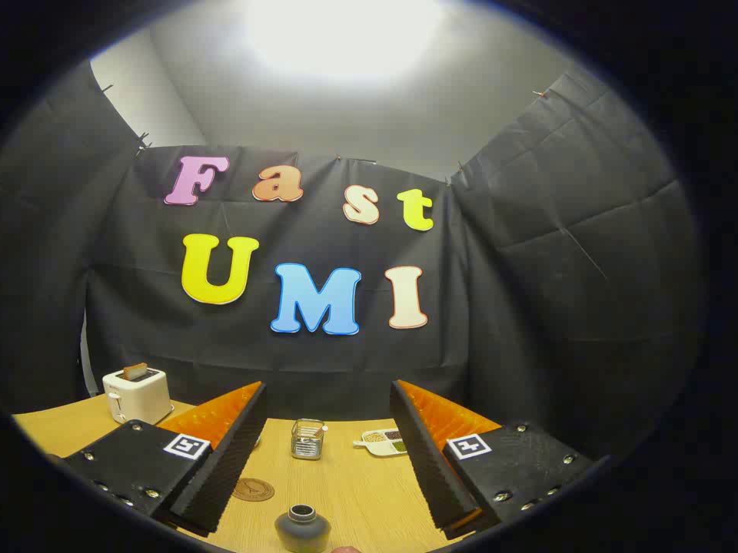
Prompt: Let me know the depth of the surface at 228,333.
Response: 772 millimeters

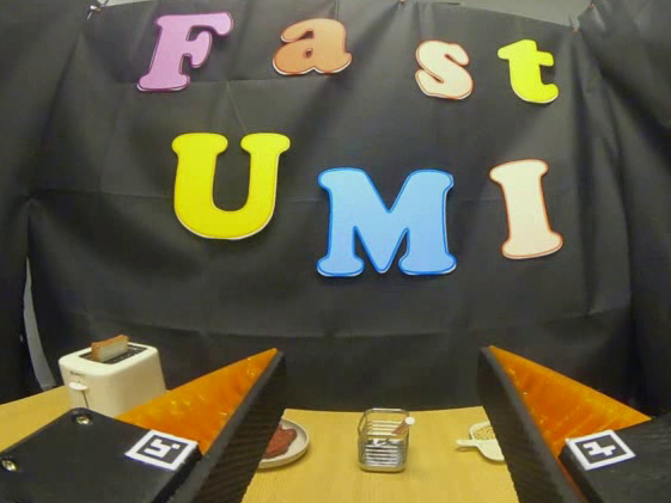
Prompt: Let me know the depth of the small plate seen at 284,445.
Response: 563 millimeters

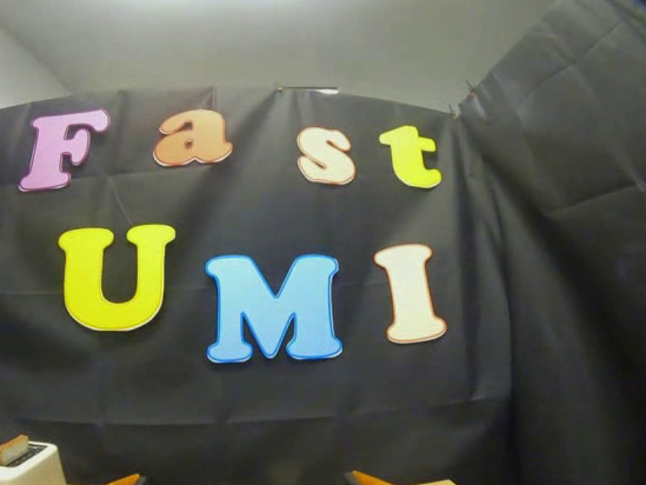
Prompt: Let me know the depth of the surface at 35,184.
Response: 927 millimeters

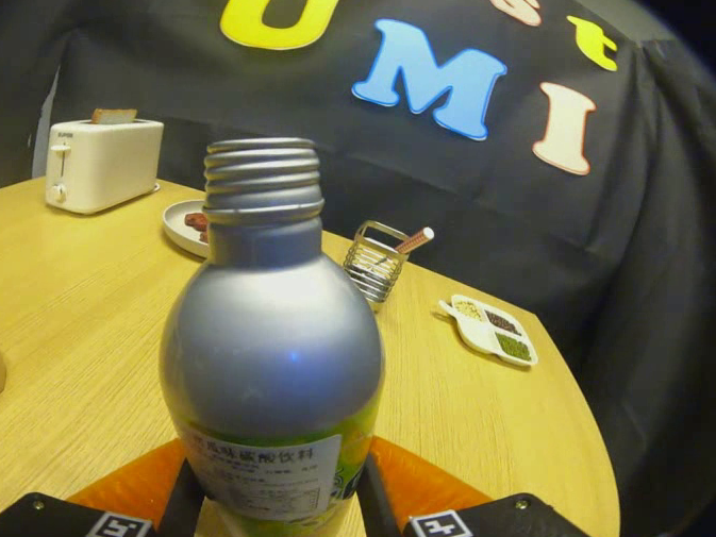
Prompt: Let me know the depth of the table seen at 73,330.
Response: 225 millimeters

